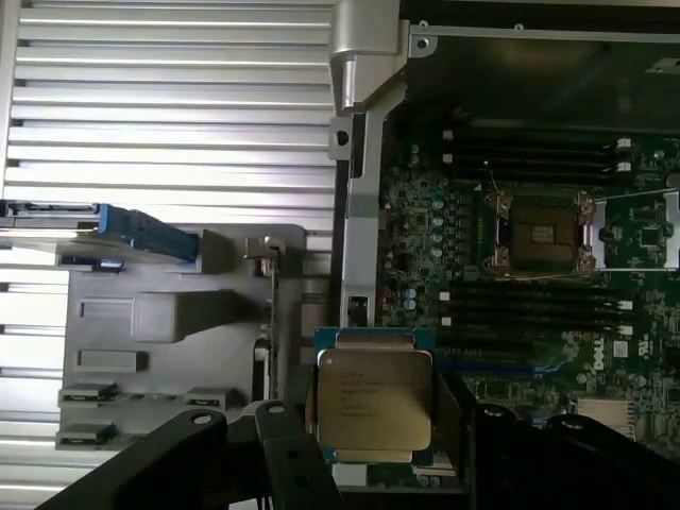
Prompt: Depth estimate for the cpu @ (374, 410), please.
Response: 13.9 centimetres

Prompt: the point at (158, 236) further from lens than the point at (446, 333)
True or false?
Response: false

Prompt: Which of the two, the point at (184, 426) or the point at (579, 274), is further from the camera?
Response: the point at (579, 274)

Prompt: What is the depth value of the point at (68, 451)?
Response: 38.1 centimetres

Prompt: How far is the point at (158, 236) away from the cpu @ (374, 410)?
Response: 20.4 centimetres

